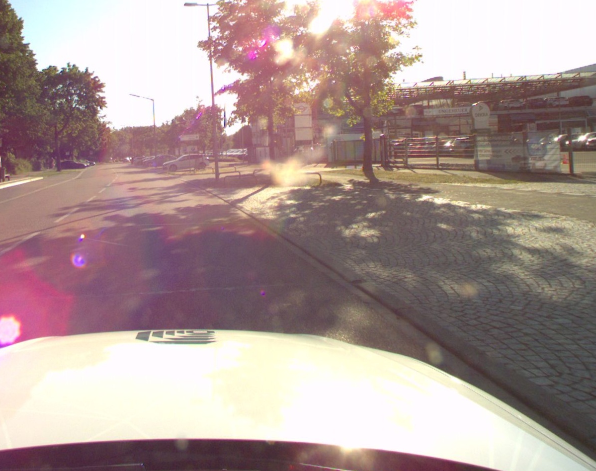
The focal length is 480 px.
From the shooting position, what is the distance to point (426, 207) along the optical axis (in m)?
11.7

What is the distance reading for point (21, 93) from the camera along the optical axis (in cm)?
3349

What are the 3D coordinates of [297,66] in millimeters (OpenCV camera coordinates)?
(-60, -7342, 21356)

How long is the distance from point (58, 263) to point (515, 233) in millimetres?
6789

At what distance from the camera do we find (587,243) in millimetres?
7553

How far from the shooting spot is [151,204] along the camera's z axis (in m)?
14.2

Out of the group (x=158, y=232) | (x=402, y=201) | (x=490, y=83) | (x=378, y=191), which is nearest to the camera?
(x=158, y=232)

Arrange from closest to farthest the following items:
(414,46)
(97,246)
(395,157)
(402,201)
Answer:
(97,246)
(402,201)
(414,46)
(395,157)

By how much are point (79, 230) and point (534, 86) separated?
7237 cm

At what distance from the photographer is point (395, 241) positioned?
26.4 feet

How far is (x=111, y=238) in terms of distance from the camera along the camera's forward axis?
27.5 feet

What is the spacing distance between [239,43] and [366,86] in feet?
21.4

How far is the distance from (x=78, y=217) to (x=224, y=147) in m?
65.4

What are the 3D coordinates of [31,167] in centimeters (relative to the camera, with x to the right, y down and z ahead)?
(-3477, -809, 5674)

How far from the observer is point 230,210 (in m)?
12.6

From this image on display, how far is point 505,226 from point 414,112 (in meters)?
58.4

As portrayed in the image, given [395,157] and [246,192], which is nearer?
[246,192]

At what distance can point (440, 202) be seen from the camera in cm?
1251

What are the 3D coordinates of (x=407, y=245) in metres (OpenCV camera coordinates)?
(1.45, 0.10, 7.71)

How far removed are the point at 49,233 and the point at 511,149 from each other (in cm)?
1791

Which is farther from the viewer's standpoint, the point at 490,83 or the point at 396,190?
the point at 490,83

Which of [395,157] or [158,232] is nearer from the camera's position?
[158,232]

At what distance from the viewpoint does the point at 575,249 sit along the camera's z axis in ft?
23.8
